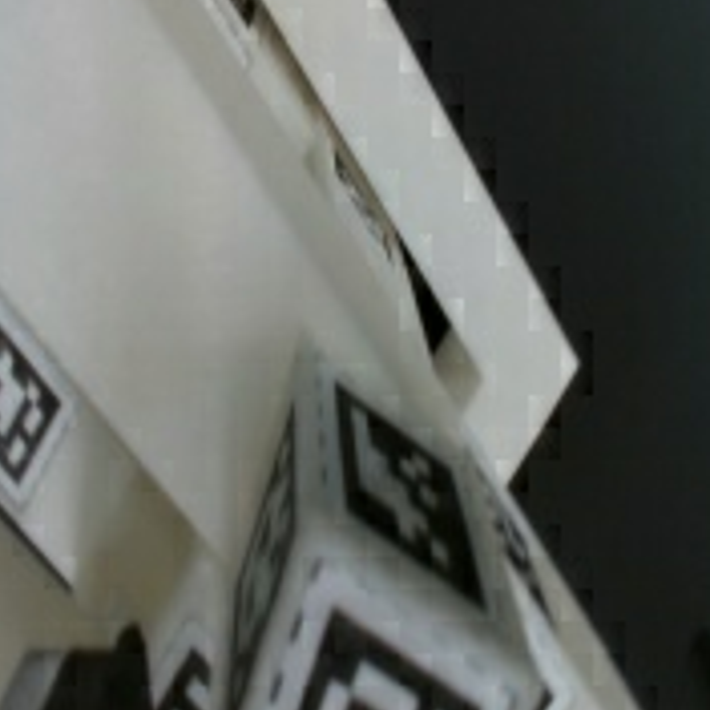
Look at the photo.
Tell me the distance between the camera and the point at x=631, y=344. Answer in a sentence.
Along the camera's viewing axis, the point at x=631, y=344 is 218 mm out.
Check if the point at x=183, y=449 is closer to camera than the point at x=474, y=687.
no
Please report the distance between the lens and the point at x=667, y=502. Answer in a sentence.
The point at x=667, y=502 is at a depth of 233 mm.
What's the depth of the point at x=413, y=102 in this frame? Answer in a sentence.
The point at x=413, y=102 lies at roughly 163 mm from the camera.
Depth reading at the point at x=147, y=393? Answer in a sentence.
Judging by eye, the point at x=147, y=393 is 97 mm from the camera.
